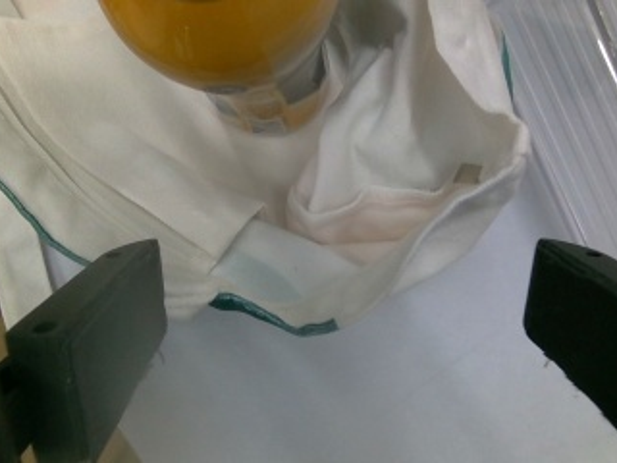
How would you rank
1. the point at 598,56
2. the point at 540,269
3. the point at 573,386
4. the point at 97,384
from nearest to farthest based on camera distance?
the point at 97,384 < the point at 540,269 < the point at 598,56 < the point at 573,386

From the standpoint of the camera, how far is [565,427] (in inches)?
9.41

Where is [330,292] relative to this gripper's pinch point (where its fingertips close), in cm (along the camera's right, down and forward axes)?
(0.0, 1.5, 3.8)

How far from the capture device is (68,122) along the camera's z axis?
186 millimetres

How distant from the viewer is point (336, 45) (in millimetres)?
194

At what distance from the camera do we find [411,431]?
0.242 m

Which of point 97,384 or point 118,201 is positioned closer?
point 97,384

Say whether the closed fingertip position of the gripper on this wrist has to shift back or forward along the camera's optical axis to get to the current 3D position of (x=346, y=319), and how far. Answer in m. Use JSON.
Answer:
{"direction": "forward", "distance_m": 0.020}

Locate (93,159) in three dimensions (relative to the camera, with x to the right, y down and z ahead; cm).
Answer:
(-9.2, -3.1, 17.7)

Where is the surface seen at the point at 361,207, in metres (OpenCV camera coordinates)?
(0.023, -0.011, 0.186)

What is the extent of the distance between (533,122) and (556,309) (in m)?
0.161

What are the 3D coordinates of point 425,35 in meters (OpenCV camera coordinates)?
(0.040, -0.068, 0.144)

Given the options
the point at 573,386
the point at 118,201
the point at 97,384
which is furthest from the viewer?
the point at 573,386

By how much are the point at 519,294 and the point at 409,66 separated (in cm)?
14.5

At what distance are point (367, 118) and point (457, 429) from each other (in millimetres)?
185

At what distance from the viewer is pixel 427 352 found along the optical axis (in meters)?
0.235

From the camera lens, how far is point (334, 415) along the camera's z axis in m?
0.242

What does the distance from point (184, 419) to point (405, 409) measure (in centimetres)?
12.9

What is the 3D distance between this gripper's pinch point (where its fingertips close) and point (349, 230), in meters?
0.078

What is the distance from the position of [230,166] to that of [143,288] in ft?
0.473

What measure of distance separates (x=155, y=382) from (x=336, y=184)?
6.32 inches

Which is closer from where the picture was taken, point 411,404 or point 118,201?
point 118,201

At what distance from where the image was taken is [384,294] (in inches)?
5.08

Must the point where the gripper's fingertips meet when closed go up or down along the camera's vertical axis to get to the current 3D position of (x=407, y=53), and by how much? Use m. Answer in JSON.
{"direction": "up", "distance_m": 0.071}

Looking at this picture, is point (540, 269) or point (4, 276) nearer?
point (540, 269)

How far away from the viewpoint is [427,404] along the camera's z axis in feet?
0.786

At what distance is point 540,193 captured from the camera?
0.726 ft
